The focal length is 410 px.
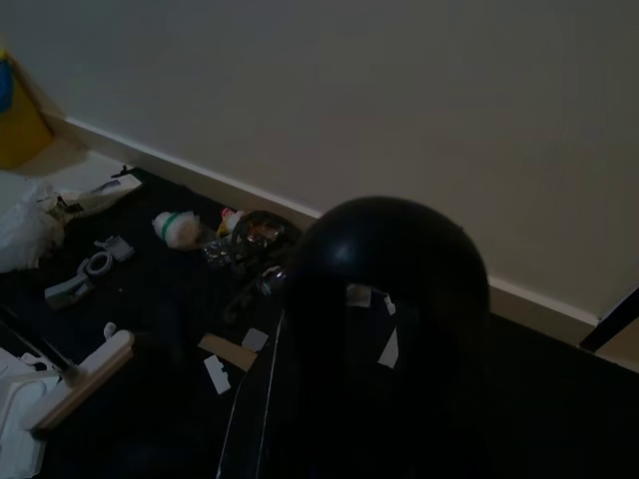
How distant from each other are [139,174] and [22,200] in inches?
9.59

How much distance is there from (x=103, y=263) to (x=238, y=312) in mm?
308

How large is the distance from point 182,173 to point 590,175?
2.451 ft

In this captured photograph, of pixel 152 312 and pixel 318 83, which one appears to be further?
pixel 152 312

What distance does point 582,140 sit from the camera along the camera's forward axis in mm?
430

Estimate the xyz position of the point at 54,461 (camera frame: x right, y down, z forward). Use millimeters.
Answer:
(-380, 331, 595)

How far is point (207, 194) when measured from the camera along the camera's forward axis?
0.896 m

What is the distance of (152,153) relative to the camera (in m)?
0.905

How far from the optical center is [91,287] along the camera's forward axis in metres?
0.767

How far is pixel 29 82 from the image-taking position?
0.976m

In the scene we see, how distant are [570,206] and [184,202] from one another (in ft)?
2.369

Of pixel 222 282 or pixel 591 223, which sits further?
pixel 222 282

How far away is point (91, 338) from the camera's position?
708 mm

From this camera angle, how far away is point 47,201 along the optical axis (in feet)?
2.664

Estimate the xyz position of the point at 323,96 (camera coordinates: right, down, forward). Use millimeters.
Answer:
(11, -190, 559)

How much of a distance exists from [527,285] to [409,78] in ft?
1.209

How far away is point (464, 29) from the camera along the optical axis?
0.412 m

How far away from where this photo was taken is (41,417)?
546 mm

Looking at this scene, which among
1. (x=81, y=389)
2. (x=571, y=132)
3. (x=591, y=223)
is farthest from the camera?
(x=81, y=389)

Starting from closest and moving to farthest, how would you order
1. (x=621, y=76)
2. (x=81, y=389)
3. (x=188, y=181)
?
(x=621, y=76) < (x=81, y=389) < (x=188, y=181)

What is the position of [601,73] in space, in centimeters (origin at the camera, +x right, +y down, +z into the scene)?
(26.9, -15.2, 37.9)

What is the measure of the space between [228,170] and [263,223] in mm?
131

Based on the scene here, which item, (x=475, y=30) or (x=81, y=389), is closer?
(x=475, y=30)
